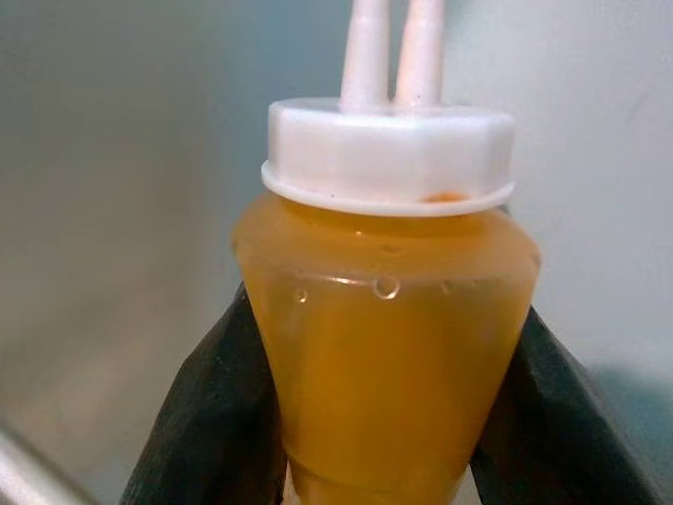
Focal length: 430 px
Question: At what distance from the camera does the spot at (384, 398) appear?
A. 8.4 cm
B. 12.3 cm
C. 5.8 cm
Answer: C.

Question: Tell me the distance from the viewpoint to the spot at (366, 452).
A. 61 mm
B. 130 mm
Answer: A.

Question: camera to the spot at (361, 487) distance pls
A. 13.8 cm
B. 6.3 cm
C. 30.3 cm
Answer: B.

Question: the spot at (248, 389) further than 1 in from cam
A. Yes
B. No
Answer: A.

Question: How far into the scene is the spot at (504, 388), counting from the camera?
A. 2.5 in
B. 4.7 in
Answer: A.

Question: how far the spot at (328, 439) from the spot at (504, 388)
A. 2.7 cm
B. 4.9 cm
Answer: A.

